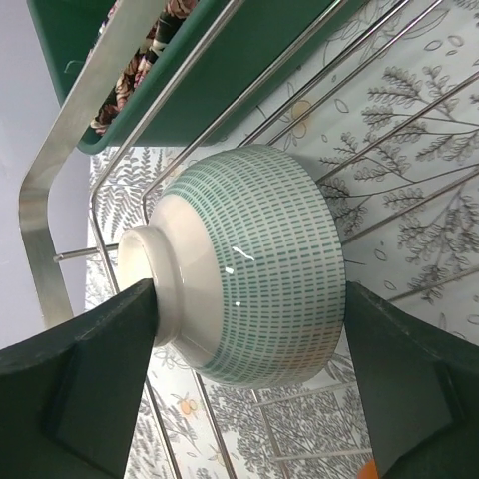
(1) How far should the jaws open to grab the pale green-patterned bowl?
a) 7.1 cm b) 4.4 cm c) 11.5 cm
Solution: a)
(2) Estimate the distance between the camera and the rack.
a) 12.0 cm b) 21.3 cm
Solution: a)
